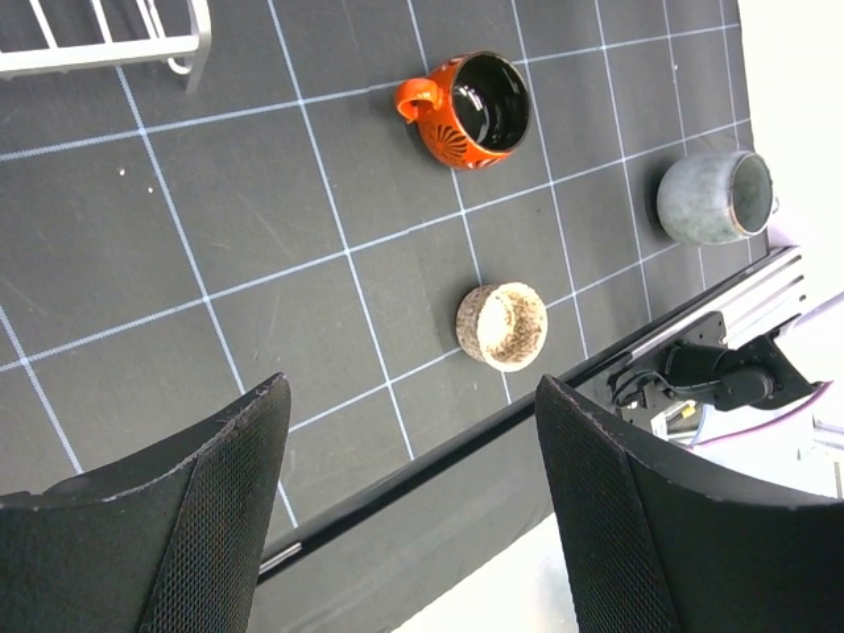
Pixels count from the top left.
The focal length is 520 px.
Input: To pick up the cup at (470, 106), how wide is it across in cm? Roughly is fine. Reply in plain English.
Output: Approximately 9 centimeters.
